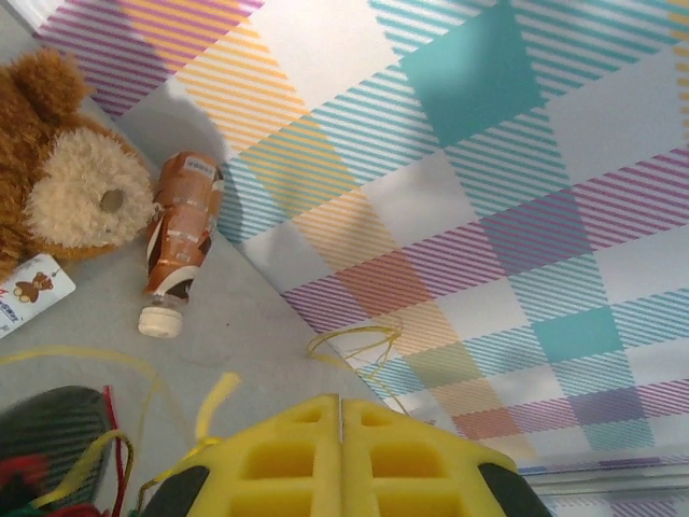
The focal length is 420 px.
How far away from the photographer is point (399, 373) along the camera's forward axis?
2.024ft

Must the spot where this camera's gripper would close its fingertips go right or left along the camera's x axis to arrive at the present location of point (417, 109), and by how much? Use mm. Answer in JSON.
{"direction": "right", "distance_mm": 66}

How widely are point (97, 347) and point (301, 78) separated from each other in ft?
0.879

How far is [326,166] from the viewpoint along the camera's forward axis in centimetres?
40.8

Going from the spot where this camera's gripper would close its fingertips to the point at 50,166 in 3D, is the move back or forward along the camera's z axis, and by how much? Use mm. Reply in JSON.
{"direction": "forward", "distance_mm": 146}

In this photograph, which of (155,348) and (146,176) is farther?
(155,348)

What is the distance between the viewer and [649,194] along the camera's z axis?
1.238 feet

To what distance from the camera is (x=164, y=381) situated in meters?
0.354

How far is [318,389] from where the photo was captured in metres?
0.535

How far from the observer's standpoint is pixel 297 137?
0.392 m

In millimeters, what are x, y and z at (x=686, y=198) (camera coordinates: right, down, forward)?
(312, -55, 375)

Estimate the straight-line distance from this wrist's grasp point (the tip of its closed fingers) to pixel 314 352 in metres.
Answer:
0.468

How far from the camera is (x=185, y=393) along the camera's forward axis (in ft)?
1.205

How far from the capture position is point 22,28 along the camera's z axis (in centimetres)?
34.8

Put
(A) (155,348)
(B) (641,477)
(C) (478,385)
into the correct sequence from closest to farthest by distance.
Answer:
(A) (155,348) < (C) (478,385) < (B) (641,477)

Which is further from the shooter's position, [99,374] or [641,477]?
[641,477]

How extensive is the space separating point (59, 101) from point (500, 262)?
16.12 inches

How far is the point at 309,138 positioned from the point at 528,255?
256 millimetres

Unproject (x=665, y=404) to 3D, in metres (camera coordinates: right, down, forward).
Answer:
(0.453, 0.200, 0.578)

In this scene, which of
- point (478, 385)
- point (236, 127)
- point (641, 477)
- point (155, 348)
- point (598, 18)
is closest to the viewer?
point (598, 18)

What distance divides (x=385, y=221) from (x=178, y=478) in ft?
1.289

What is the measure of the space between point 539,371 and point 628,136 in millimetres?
339

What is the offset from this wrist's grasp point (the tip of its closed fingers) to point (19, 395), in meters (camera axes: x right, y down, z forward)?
(-0.202, 0.051, 0.172)

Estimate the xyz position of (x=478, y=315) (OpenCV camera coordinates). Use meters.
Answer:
(0.170, 0.067, 0.514)

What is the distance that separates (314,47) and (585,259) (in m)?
0.337

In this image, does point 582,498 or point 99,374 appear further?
point 582,498

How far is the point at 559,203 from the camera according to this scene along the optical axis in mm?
397
